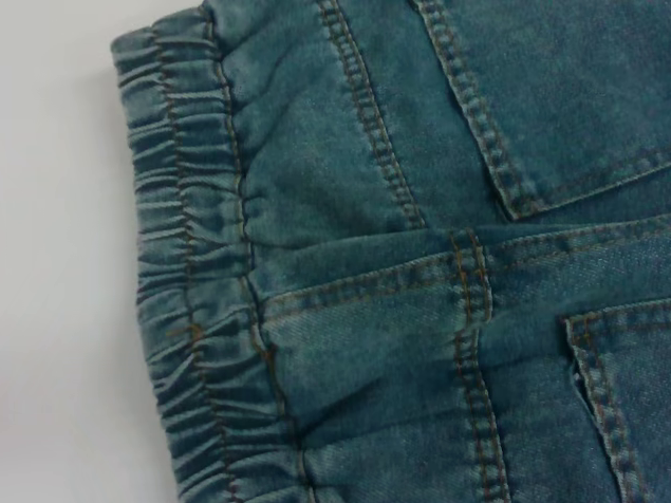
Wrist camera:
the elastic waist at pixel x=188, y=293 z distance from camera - 218 millimetres
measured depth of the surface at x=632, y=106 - 247 millimetres
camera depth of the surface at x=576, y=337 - 213 millimetres
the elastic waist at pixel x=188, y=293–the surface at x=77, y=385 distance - 49 millimetres
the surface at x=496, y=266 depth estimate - 201 millimetres
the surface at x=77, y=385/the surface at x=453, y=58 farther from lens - The surface at x=453, y=58
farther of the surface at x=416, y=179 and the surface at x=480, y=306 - The surface at x=416, y=179
